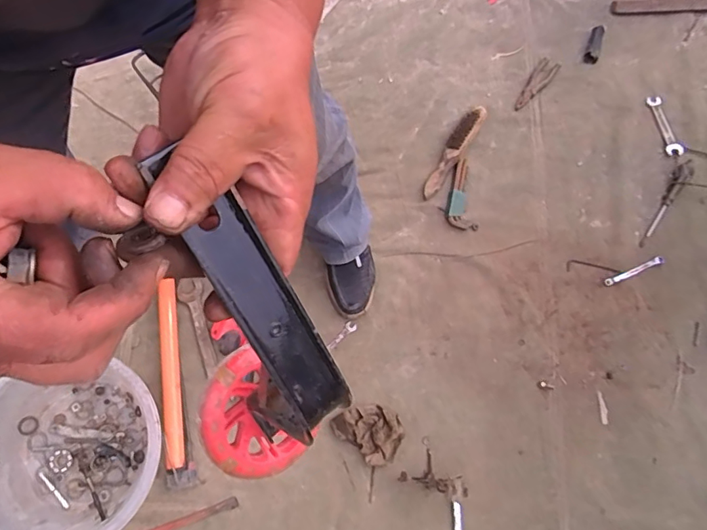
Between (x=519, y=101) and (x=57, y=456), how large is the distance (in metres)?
1.28

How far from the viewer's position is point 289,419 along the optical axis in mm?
296

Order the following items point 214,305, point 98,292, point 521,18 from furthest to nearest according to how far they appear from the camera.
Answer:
1. point 521,18
2. point 214,305
3. point 98,292

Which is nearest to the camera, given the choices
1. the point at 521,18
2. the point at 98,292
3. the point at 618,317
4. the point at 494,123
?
the point at 98,292

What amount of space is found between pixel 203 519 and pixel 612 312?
35.81 inches

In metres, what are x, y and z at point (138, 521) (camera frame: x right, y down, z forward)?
(-0.409, 0.486, 0.910)

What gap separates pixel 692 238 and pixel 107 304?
4.026ft

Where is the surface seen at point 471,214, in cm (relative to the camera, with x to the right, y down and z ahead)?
(26.2, -11.3, 114.5)

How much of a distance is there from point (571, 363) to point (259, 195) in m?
0.97

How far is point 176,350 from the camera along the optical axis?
3.248 feet

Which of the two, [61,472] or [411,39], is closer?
[61,472]

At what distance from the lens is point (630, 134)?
120.4cm

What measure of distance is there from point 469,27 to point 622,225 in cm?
62.2

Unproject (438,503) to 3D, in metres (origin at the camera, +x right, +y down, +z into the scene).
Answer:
(0.157, 0.447, 0.950)

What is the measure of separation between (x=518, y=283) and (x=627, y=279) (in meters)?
0.22

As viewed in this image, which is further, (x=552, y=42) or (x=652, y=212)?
(x=552, y=42)

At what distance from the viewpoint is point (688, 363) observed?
103.1cm

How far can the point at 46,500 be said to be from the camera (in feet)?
2.95

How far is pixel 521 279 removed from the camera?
1098 mm

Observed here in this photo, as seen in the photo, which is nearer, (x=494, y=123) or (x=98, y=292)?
(x=98, y=292)

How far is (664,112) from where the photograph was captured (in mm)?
1226

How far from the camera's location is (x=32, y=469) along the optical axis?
2.995 feet

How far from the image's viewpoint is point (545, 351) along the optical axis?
1.05 metres
